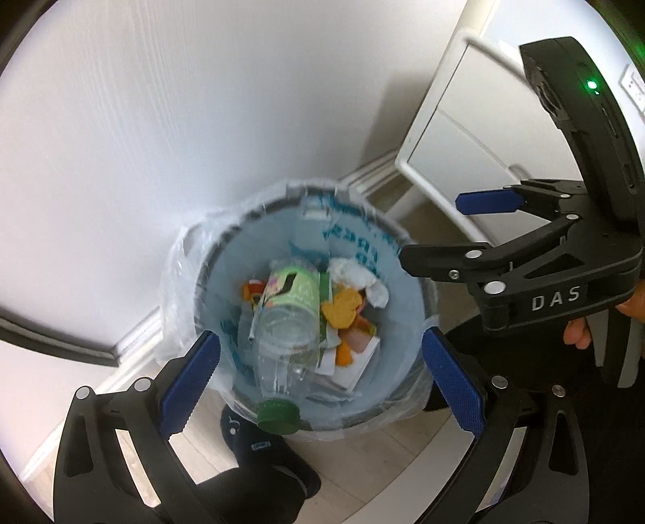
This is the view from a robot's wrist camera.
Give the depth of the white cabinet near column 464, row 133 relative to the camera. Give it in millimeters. 257 mm
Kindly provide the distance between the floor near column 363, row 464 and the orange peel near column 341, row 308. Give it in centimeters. 38.7 cm
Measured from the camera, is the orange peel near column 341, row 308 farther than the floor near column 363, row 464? no
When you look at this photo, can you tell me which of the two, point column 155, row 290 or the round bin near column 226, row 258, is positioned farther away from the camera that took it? point column 155, row 290
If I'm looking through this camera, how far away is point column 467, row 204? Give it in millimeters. 167 mm
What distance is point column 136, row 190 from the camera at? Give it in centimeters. 19.6 cm
